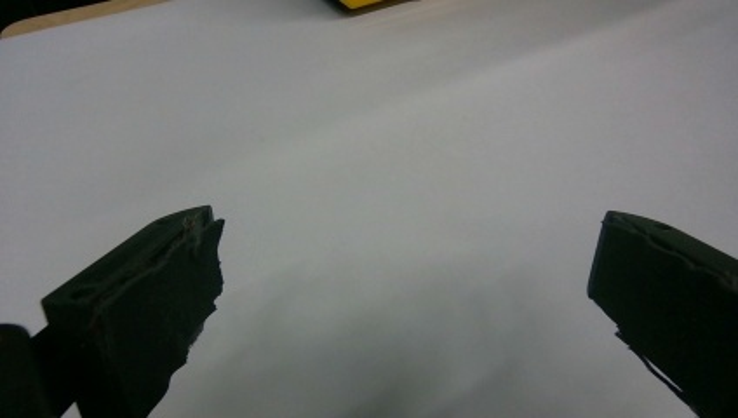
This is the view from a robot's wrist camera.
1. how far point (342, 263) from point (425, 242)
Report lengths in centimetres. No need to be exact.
4cm
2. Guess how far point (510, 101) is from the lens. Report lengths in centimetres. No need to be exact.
25cm
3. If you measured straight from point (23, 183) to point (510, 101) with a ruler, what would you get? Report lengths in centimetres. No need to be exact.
29cm
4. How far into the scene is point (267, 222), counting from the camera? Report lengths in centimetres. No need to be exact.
19cm
